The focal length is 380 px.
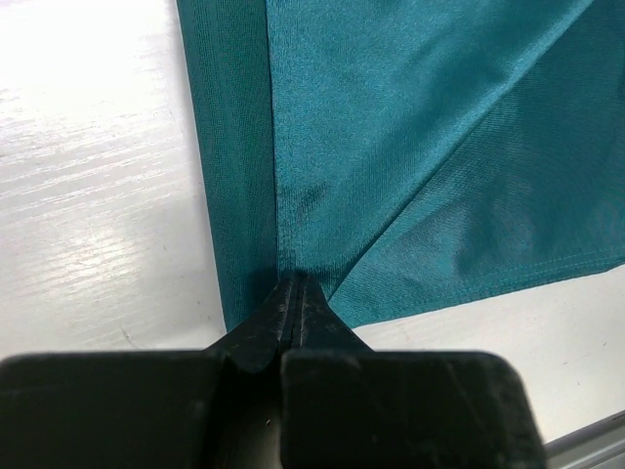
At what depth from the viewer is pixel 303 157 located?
0.139 m

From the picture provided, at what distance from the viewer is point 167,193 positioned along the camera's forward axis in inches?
5.28

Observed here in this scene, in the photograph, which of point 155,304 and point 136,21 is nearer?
point 136,21

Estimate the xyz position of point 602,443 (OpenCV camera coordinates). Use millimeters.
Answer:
(212, 150, 280)

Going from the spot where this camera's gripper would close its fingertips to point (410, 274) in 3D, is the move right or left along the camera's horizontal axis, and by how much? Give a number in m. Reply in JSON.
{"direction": "right", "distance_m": 0.048}

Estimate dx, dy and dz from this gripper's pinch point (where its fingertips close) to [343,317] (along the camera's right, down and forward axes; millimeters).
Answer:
(18, 17, 18)

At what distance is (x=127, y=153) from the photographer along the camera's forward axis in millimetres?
126

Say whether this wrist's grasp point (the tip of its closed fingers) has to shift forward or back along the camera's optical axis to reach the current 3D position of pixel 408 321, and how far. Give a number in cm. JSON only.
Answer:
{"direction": "forward", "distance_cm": 3.8}

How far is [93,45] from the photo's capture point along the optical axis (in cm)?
11.2

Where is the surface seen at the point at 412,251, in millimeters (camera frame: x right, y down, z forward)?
(43, 5, 167)

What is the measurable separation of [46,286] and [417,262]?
0.478ft

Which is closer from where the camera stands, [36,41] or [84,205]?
[36,41]

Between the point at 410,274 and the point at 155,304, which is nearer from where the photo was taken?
the point at 155,304

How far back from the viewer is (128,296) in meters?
0.145

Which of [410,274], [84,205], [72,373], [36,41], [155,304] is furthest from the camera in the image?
[410,274]

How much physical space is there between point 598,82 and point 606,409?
0.771 ft

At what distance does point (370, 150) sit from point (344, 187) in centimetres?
1.7

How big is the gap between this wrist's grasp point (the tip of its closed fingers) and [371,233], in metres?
0.035

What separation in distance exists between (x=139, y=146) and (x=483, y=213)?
143 mm

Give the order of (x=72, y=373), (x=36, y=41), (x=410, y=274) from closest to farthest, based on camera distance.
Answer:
(x=72, y=373), (x=36, y=41), (x=410, y=274)

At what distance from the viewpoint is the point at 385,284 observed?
16.8 cm

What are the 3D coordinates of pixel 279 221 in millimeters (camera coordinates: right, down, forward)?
(-13, -7, 144)

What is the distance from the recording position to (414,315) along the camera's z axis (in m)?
0.187

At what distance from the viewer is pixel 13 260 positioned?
12.9 centimetres

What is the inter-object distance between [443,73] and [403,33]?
0.022 metres

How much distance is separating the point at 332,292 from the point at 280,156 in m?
0.060

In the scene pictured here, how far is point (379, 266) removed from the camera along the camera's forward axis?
16.4 cm
